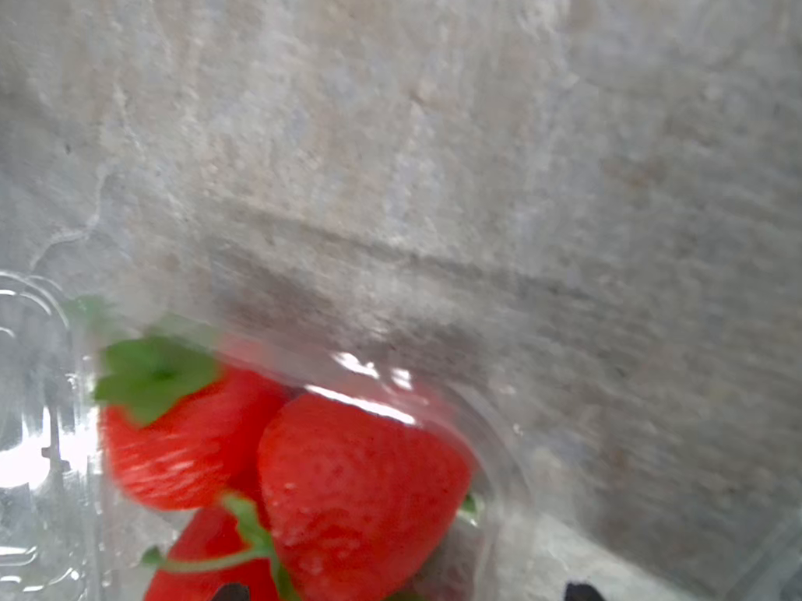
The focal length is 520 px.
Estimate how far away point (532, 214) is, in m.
0.101
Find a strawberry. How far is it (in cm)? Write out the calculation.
Pixel: (363, 480)
Endpoints: (260, 484), (439, 541)
Apparent size = √((439 - 260)² + (541 - 484)²) = 188 px
Real size ≈ 3.8 cm
Depth = focal length × real size / apparent size = 520 × 3.8 / 188 = 10.5 cm
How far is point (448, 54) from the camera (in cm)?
10.2
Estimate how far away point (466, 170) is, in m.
0.105
